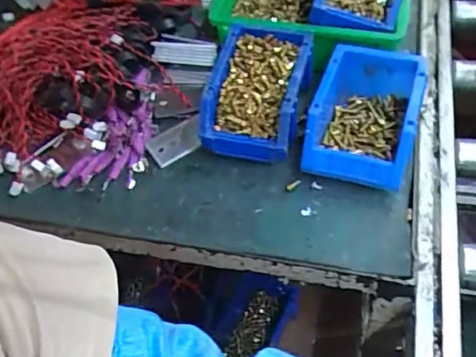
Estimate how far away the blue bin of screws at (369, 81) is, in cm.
56.1
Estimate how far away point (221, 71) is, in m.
0.556
